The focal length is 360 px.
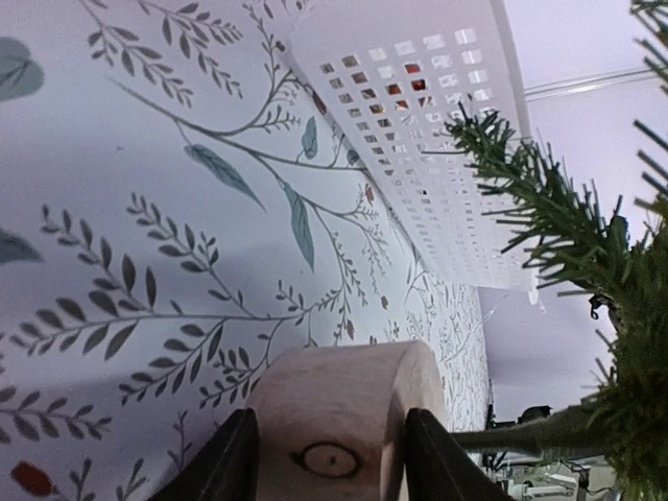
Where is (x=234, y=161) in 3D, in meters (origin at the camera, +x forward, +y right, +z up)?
(0.125, -0.035, 0.031)

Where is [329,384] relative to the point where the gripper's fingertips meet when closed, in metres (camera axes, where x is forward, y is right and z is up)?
(0.006, -0.001, 0.011)

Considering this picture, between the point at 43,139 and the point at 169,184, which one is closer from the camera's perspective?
the point at 43,139

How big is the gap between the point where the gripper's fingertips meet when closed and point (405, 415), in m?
0.022

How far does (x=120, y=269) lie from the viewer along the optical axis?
0.078 meters

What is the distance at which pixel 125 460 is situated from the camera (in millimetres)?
65

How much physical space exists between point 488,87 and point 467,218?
120 millimetres

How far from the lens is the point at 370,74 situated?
0.526 ft

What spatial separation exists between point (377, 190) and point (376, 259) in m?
0.058

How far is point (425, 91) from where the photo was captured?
0.158 m

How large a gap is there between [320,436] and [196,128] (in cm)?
10.3

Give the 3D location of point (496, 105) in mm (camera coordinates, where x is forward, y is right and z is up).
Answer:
(150, 79, 67)

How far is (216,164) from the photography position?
4.58 inches

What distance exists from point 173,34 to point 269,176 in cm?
6.9

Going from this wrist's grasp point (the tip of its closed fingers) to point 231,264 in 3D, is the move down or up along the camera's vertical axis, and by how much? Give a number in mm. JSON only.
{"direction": "up", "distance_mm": 46}

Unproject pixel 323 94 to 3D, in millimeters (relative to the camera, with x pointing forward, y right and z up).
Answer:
(183, -4, 83)

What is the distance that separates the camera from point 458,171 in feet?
0.671

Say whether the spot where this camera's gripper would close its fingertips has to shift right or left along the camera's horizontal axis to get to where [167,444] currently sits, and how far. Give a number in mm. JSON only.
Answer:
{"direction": "left", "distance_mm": 43}

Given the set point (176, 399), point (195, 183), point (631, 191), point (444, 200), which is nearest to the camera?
point (176, 399)

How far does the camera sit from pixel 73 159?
0.227ft

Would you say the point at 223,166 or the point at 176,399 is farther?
the point at 223,166

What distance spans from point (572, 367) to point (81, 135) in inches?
42.61

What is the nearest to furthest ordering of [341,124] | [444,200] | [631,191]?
[341,124], [444,200], [631,191]

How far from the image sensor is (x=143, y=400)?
0.247ft

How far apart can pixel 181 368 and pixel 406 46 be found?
0.152 m

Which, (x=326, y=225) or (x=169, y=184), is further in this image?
(x=326, y=225)

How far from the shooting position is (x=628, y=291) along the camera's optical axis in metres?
0.079
